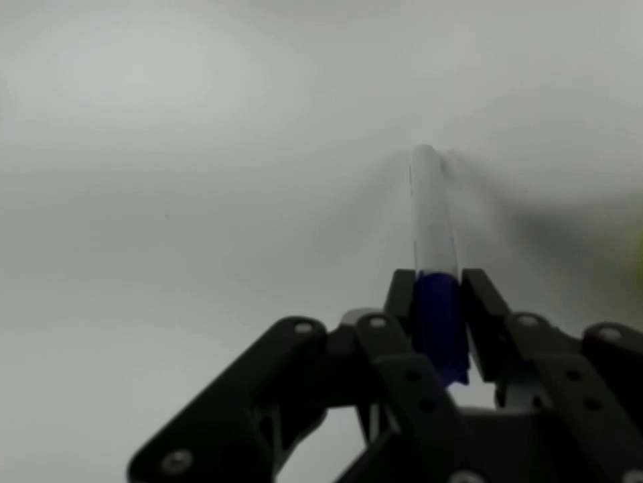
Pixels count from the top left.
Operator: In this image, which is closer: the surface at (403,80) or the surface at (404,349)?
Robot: the surface at (404,349)
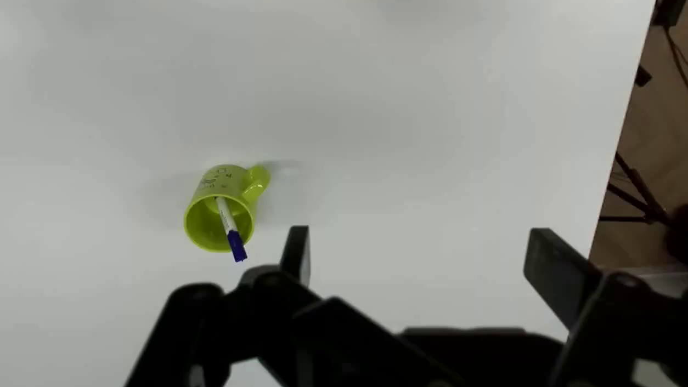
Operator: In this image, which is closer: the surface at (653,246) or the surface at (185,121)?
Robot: the surface at (185,121)
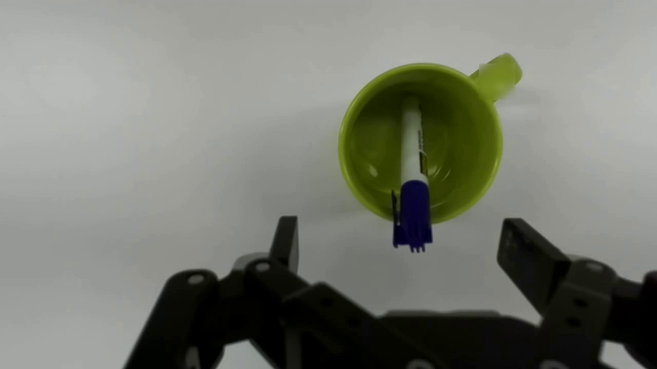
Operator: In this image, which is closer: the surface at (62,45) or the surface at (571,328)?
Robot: the surface at (571,328)
